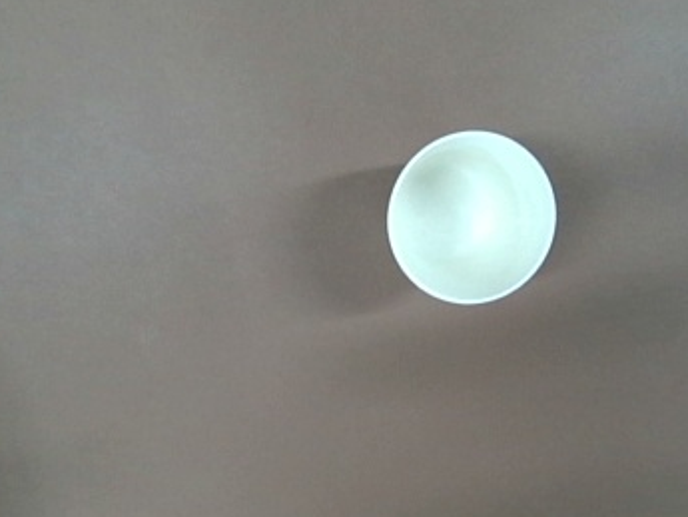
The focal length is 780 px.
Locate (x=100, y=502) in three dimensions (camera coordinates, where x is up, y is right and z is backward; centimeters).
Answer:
(-14.3, -14.2, -44.5)

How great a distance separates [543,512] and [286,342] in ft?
0.606

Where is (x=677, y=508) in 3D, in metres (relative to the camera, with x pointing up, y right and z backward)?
(-0.151, 0.201, -0.455)

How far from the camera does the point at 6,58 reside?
0.418 m

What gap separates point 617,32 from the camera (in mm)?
426

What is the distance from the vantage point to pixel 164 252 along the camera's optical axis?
431 millimetres

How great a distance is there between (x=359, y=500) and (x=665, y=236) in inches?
9.15

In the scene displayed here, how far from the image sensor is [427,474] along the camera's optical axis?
448mm

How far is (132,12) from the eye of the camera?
418 mm

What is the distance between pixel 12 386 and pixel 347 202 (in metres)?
0.217

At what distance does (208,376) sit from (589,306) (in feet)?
0.727

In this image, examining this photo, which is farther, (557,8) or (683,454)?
(683,454)

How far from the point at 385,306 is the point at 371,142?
0.299ft

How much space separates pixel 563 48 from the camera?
426 mm

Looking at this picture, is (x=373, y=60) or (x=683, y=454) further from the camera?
(x=683, y=454)

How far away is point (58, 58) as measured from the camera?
0.419 m

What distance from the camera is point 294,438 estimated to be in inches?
17.48

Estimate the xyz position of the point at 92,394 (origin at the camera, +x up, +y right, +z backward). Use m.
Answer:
(-0.078, -0.144, -0.438)

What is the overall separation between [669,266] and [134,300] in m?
0.304

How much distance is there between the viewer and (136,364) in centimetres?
43.7
